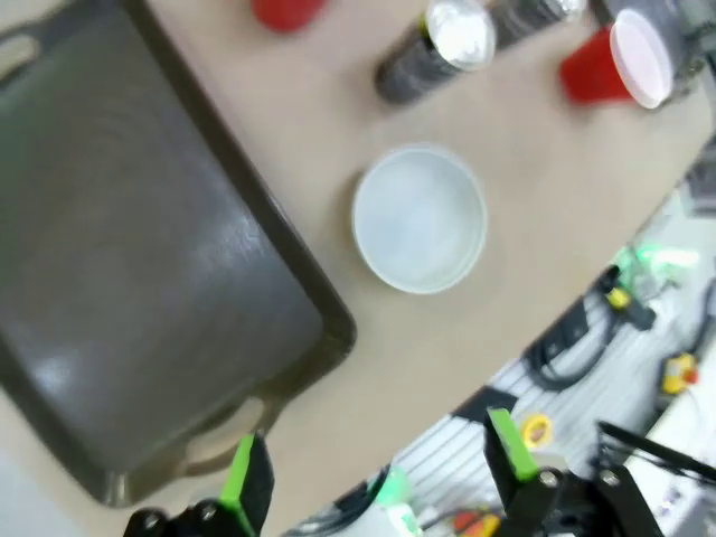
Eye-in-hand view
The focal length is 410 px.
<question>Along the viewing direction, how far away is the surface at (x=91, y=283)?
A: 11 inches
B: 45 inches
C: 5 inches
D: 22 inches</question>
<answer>A</answer>
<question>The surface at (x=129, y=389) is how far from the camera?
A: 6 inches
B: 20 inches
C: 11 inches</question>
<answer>C</answer>
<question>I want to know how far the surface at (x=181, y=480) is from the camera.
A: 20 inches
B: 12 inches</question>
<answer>B</answer>
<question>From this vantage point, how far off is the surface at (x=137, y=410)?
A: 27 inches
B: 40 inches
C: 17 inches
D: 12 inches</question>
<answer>D</answer>
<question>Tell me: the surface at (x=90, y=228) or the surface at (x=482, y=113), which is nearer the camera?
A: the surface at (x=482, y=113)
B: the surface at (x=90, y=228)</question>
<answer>B</answer>
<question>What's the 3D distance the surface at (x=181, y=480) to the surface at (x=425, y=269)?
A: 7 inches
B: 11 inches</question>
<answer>B</answer>
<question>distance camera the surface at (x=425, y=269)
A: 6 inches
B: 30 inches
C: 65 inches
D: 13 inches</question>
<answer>D</answer>
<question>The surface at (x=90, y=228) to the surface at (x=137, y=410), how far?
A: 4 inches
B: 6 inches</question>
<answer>B</answer>
